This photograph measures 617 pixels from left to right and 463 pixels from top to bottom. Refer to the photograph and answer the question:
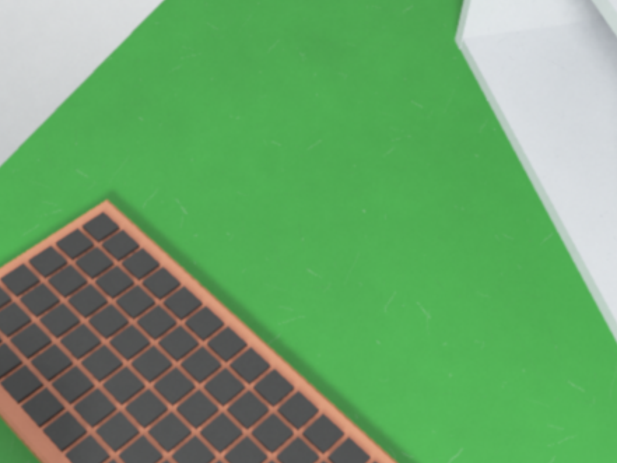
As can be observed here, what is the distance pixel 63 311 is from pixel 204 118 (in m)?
0.186

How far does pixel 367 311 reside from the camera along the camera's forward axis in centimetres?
52.8

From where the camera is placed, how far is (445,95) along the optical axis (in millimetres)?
646

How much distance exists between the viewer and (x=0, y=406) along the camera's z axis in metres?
0.466

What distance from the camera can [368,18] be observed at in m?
0.696

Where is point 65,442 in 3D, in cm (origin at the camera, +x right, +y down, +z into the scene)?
(-12.5, 10.9, 45.1)

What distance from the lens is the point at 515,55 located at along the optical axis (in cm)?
66.2

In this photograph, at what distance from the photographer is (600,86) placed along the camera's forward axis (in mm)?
646

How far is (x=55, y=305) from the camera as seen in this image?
1.657 ft

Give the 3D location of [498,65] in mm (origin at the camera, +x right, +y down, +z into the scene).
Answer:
(143, -125, 654)

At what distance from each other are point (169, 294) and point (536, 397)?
0.725 ft

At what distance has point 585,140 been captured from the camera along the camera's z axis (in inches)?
24.03

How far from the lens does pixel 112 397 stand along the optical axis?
18.55 inches

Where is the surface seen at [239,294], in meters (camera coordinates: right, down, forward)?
(-0.042, 0.038, 0.532)
